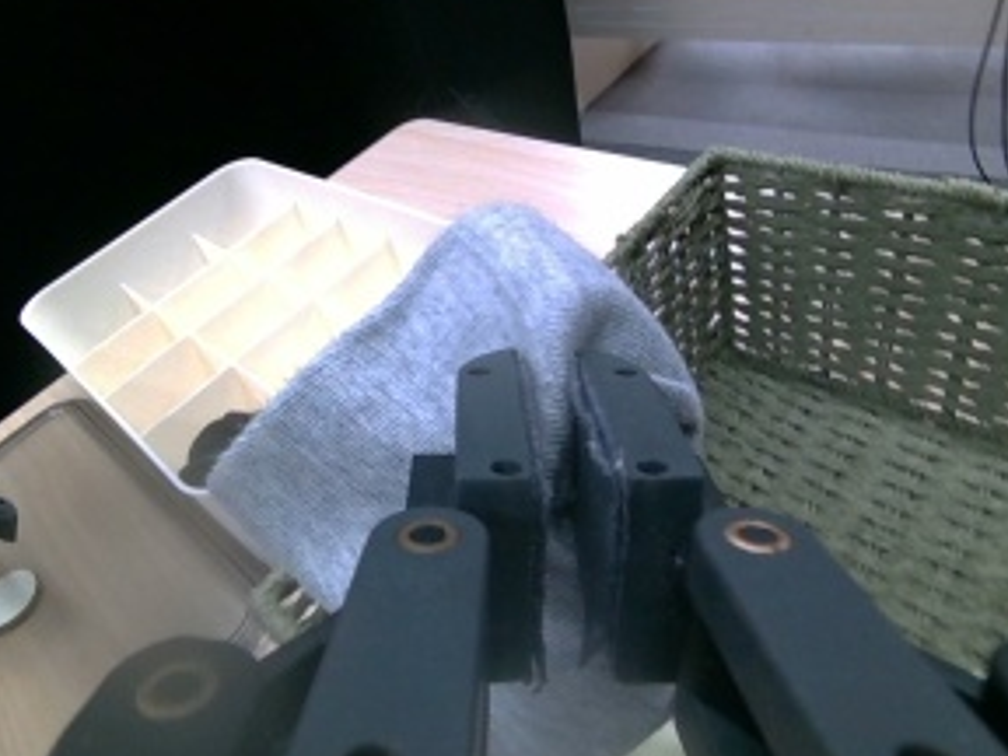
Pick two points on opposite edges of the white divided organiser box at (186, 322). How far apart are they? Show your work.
Real size ≈ 20.1 cm
Edge pixels: (108, 411), (312, 180)
Size in the image = √((312 − 108)² + (411 − 180)²) = 308 px
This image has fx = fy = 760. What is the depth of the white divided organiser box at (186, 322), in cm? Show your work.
Distance from the camera = focal length × real size / size in the image = 760 × 20.1 / 308 = 49.6 cm
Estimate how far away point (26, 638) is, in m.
0.398
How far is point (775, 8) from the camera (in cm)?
142.2
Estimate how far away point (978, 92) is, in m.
1.360
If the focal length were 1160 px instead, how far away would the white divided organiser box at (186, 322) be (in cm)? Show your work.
Distance from the camera = focal length × real size / size in the image = 1160 × 20.1 / 308 = 75.7 cm
